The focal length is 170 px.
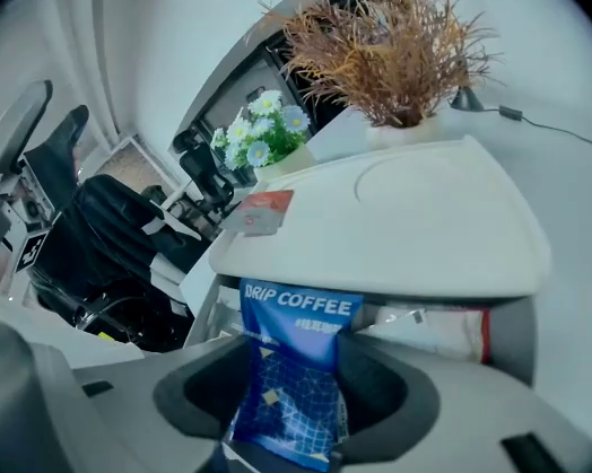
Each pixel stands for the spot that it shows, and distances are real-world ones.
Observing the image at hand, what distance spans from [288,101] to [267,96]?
1.207 m

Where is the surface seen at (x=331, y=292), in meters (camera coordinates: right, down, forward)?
(0.023, 0.035, 0.102)

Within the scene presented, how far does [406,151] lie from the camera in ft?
0.453

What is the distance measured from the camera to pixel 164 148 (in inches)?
91.48

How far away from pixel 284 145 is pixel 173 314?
1.787 feet

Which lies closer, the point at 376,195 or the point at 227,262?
the point at 376,195

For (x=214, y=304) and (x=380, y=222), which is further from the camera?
(x=214, y=304)

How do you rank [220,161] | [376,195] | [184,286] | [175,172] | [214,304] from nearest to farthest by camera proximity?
[376,195] < [214,304] < [184,286] < [220,161] < [175,172]

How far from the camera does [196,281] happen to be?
0.289m

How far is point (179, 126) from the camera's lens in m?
1.639

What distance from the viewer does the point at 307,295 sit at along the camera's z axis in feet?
0.363

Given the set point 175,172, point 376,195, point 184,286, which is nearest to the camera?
point 376,195

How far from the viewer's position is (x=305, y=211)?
0.150 meters

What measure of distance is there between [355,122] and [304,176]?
0.462 meters

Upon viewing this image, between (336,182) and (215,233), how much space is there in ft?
7.911

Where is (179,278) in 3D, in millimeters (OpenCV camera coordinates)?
(-332, 114, 413)

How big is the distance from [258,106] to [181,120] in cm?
214.4

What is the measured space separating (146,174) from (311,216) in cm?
427.9

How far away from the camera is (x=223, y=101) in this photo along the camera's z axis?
4.848ft

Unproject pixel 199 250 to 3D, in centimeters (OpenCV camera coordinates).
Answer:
(-28.5, 3.7, 45.8)

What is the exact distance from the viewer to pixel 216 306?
0.147 metres

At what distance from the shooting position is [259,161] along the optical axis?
0.232 meters
